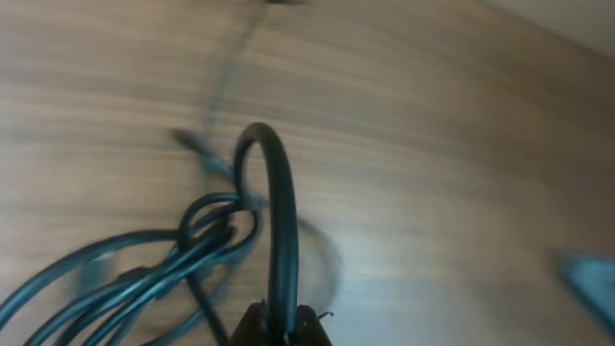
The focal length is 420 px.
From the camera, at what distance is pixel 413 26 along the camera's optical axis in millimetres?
531

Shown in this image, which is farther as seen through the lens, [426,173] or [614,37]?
[614,37]

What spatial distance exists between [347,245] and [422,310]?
0.418 ft

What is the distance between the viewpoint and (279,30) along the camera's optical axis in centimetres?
42.7

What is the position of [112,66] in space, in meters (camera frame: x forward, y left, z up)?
(0.337, 0.160, 0.087)

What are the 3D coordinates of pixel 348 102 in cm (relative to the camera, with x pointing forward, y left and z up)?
(46.1, -4.4, 7.7)

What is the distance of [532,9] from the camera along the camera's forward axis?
642 mm

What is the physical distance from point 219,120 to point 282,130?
6.4 cm

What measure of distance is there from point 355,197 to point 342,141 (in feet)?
0.199

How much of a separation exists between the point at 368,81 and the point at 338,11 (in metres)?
0.084

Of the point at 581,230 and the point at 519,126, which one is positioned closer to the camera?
the point at 519,126

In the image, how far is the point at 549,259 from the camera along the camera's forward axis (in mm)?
618

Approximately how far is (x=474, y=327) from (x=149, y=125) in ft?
1.447

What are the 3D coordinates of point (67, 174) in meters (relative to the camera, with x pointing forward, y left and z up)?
(0.309, 0.182, -0.001)

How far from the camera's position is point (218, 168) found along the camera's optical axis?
373mm

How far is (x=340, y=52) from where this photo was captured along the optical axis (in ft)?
1.524

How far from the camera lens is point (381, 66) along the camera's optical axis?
49.4 cm

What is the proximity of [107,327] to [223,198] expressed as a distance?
13.6cm

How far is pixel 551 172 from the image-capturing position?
64.8 centimetres

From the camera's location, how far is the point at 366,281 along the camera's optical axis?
0.443 metres

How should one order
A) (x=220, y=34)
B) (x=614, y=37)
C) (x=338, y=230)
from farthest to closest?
(x=614, y=37)
(x=338, y=230)
(x=220, y=34)

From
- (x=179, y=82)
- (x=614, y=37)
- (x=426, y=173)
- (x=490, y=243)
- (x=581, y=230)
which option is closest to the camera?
(x=179, y=82)

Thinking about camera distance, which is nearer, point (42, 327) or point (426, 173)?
point (42, 327)
